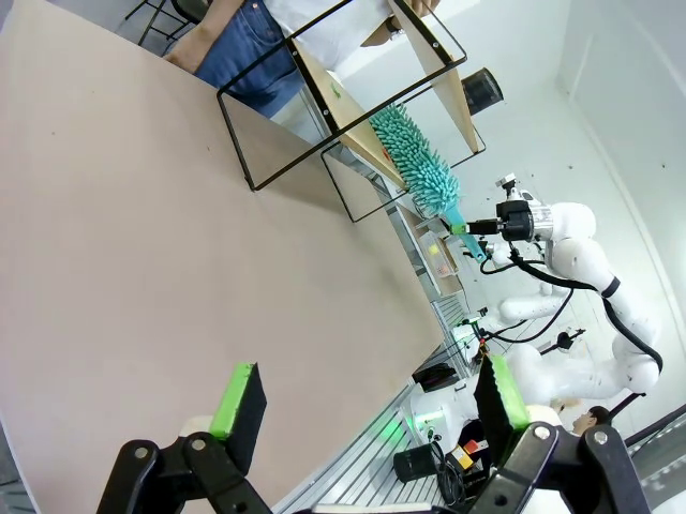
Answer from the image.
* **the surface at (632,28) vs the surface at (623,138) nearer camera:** The surface at (632,28)
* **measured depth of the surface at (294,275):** 557 mm
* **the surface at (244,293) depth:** 435 mm
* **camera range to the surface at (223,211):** 471 mm
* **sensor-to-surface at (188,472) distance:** 87 mm
